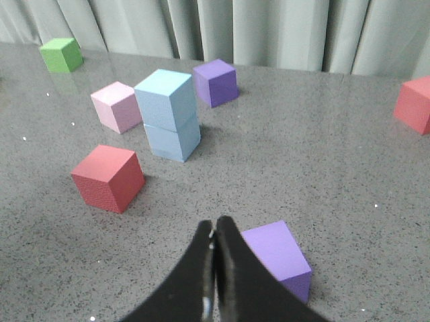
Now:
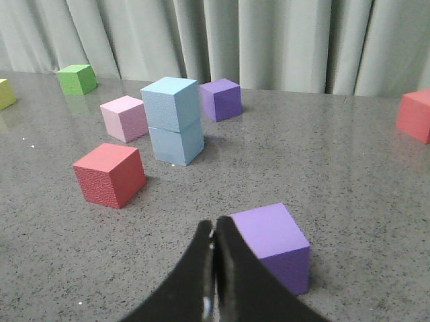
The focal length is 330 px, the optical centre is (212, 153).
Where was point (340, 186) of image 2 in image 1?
[337, 186]
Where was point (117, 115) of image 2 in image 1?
[110, 107]
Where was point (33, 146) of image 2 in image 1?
[24, 138]
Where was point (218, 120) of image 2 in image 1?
[213, 105]
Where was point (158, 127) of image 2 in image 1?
[153, 125]
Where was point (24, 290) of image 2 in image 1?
[36, 305]
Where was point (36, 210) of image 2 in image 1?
[37, 216]
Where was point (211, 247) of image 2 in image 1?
on the gripper
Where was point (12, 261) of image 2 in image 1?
[21, 274]
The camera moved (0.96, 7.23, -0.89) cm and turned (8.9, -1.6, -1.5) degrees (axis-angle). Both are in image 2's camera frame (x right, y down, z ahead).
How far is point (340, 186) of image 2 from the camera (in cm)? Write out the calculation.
In image 1: (337, 186)
Lens distortion: small
Corrected for the turn = (337, 186) rotated by (-8.9, 1.6, 1.5) degrees = (350, 243)
Shift in y = 243 - 186 = 57 px
Pixels from centre = 243 - 153 = 90 px
Depth = (focal length * move down - pixels from centre * move ahead) / shift = (330 * 7.23 - 90 * (-0.89)) / 57 = (2385.9 - (-80.1)) / 57 = 2466 / 57 = 43.3 cm
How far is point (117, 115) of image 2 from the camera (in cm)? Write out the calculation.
In image 1: (110, 107)
Lens distortion: small
Corrected for the turn = (110, 107) rotated by (-8.9, 1.6, 1.5) degrees = (122, 156)
Shift in y = 156 - 115 = 41 px
Pixels from centre = 156 - 153 = 3 px
Depth = (focal length * move down - pixels from centre * move ahead) / shift = (330 * 7.23 - 3 * (-0.89)) / 41 = (2385.9 - (-2.67)) / 41 = 2388.57 / 41 = 58.3 cm
